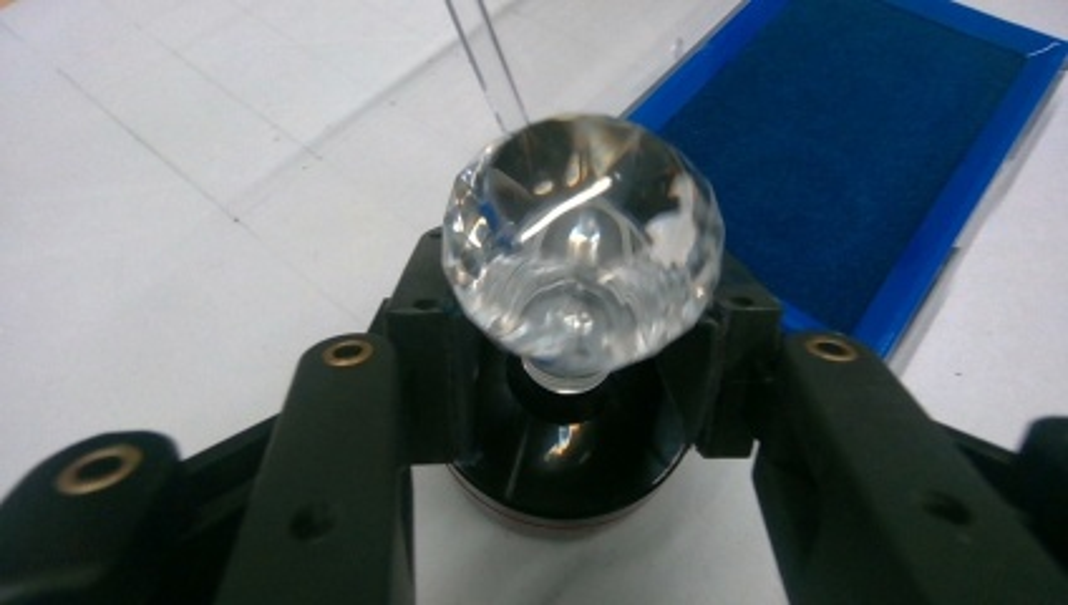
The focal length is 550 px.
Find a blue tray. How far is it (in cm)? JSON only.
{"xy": [847, 107], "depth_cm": 14.9}
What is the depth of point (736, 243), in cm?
12.9
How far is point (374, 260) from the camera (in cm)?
14.7
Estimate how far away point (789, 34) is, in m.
0.163
